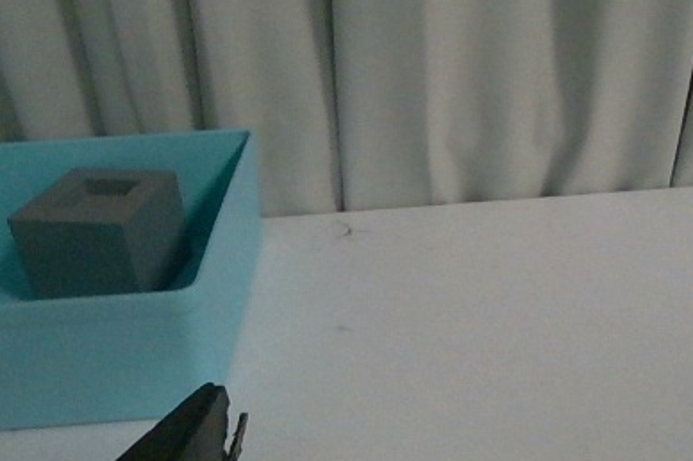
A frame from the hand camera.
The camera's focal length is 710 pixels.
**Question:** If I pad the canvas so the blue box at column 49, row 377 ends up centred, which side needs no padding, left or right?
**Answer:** right

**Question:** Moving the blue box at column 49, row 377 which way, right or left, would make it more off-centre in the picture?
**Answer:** left

